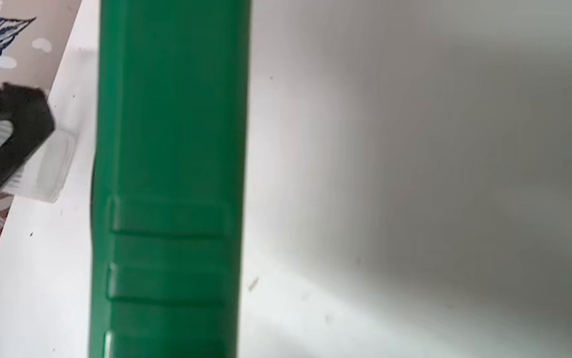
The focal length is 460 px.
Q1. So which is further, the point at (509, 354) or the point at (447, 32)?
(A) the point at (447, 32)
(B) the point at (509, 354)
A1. A

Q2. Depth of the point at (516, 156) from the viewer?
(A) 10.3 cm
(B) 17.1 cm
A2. B

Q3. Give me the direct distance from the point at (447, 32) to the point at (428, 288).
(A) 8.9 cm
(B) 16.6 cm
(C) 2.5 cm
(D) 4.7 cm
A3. A

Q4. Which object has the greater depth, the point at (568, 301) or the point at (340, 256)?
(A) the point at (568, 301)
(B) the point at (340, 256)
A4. B

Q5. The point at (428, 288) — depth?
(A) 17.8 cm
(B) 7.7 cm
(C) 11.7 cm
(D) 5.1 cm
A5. A

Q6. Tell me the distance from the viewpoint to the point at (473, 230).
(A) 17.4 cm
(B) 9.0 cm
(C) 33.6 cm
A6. A

